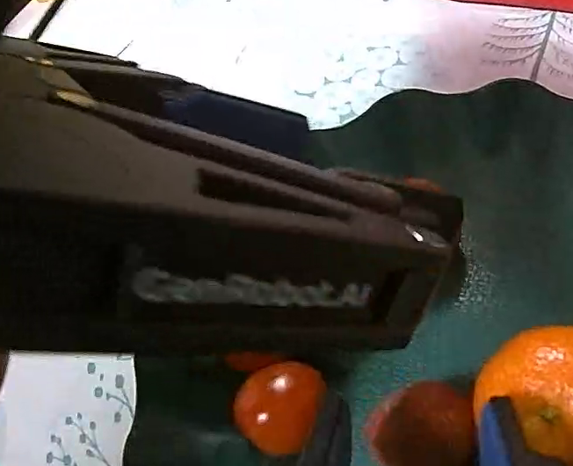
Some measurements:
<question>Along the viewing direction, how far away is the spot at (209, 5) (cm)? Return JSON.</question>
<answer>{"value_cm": 35.9}</answer>
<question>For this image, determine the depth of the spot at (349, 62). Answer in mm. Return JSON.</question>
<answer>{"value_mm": 273}</answer>
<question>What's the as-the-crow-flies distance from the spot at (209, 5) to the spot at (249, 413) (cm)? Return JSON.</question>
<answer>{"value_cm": 29.8}</answer>
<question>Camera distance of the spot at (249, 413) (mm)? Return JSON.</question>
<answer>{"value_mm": 160}</answer>
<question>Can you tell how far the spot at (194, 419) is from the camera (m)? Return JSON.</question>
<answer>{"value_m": 0.176}</answer>
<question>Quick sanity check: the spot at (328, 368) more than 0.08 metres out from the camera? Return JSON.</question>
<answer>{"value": true}</answer>
